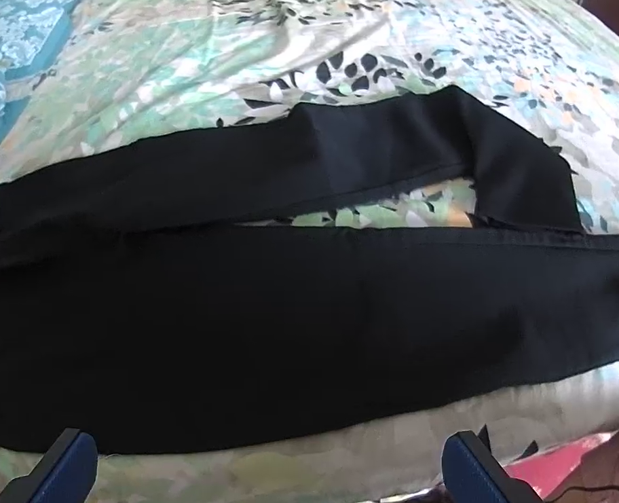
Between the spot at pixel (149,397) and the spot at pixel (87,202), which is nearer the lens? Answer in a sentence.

The spot at pixel (149,397) is nearer.

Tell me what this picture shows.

A long piece of black fabric is laid out on a sheet with a leafy print, with two blue gripper tips at the bottom edge.

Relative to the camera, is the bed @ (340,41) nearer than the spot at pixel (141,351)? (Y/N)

N

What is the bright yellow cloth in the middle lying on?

The cloth is black, not yellow; it's on a patterned sheet.

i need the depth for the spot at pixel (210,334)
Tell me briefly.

Roughly 0.338 meters from the viewpoint.

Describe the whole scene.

Dark fabric is spread across a light sheet printed with leaves in green, grey and black, with a narrower strip folded at an angle above a wider part. Some light blue cloth shows in the top left corner and something pink in the bottom right. Two dark blue gripper tips poke in from the bottom.

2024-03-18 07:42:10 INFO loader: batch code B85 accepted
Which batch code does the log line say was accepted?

The accepted batch code was B85.

